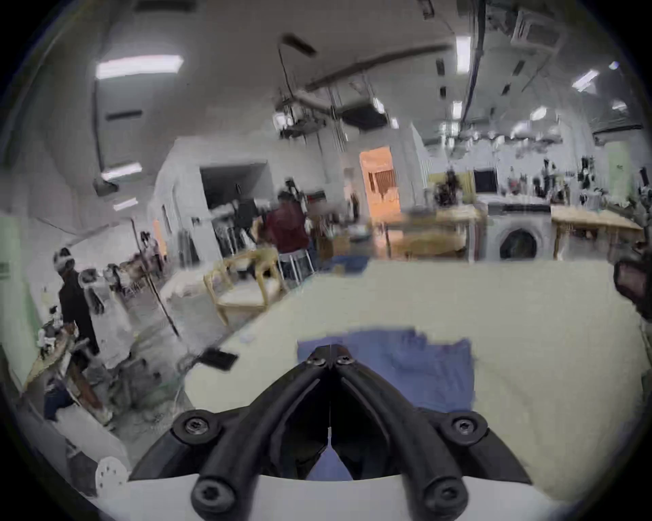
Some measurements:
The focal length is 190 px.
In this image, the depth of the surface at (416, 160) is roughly 5.10 metres.
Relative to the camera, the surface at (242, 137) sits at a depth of 3.86 metres.
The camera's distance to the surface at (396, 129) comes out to 4.96 metres.
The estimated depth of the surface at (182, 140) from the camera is 2.73 metres.
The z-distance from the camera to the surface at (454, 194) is 2.24 metres.
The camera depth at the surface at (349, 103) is 3.98 metres.
